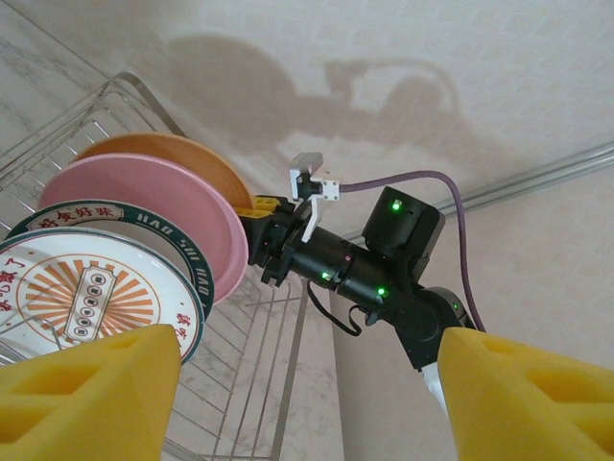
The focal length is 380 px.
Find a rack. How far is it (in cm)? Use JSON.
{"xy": [228, 413], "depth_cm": 53.0}
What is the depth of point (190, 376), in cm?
49.3
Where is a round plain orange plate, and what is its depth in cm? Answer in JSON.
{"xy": [171, 148], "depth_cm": 34.6}
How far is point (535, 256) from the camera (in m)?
0.754
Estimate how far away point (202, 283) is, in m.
0.347
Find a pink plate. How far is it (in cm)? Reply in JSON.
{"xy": [150, 182], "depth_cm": 33.0}
